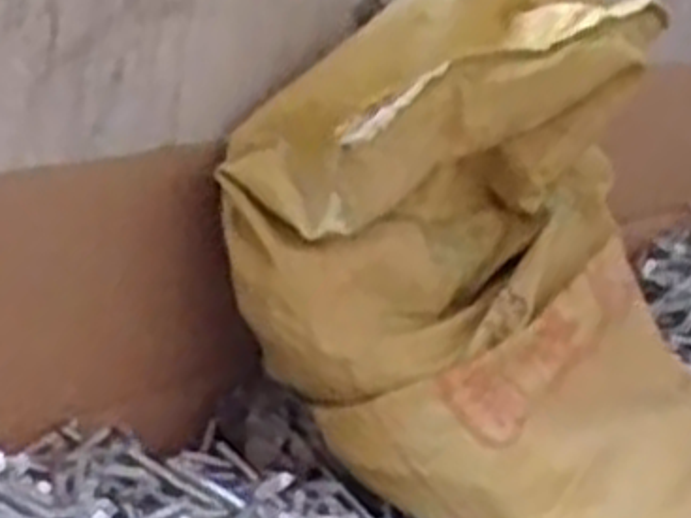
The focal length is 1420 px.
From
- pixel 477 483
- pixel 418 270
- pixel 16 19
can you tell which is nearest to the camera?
pixel 16 19

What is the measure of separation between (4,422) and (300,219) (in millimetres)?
195

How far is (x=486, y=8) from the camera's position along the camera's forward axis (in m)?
0.940

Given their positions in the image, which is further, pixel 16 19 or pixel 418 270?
pixel 418 270

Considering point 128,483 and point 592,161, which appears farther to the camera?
point 592,161

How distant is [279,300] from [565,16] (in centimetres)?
29.3

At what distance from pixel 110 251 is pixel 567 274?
0.338 metres

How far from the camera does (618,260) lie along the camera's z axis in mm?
1017

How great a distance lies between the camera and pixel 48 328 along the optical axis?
2.579ft

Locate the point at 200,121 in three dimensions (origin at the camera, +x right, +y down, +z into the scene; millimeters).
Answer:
(-88, -83, 865)

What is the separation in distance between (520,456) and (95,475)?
0.238 meters

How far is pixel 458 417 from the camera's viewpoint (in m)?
0.819

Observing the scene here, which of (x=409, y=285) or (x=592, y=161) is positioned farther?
(x=592, y=161)

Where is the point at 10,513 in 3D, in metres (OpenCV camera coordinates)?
(-0.148, 0.112, 0.628)

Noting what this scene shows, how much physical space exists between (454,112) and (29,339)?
11.23 inches

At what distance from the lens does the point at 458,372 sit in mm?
837

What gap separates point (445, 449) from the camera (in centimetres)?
81.3

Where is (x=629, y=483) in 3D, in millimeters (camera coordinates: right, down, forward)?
(173, 137, 861)

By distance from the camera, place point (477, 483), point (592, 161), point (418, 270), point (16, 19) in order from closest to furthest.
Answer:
point (16, 19) → point (477, 483) → point (418, 270) → point (592, 161)

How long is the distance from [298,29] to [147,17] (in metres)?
0.178

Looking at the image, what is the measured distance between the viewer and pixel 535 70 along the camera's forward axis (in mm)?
874

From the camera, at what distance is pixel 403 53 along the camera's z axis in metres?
0.926

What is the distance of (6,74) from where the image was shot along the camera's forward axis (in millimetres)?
727
